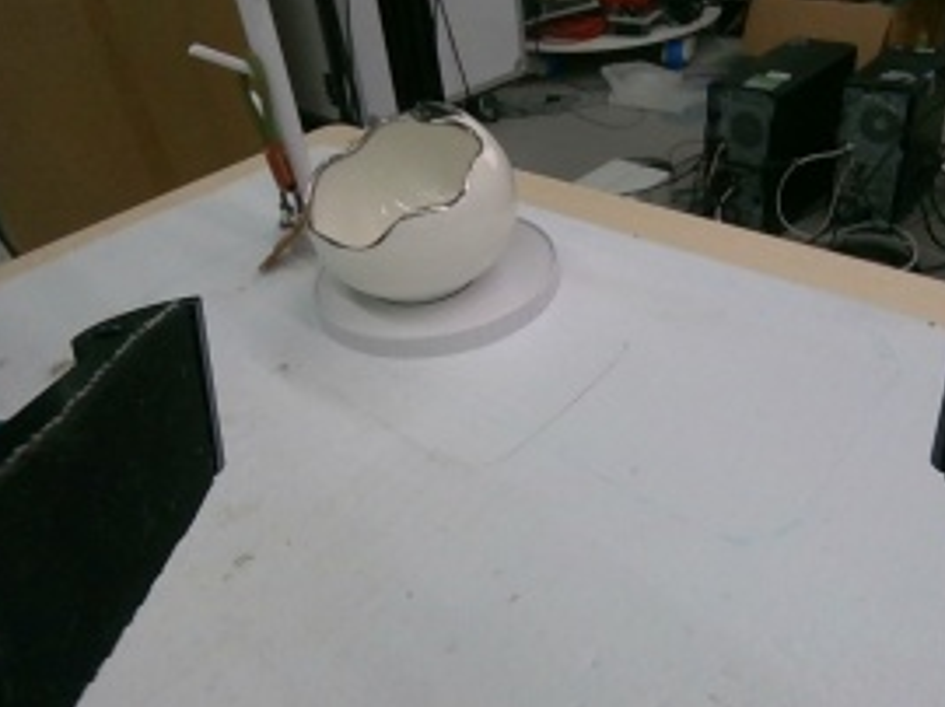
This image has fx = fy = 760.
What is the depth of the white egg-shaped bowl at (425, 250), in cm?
45.6
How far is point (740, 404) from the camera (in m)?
0.395
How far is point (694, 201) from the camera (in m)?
1.863
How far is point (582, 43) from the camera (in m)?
2.982
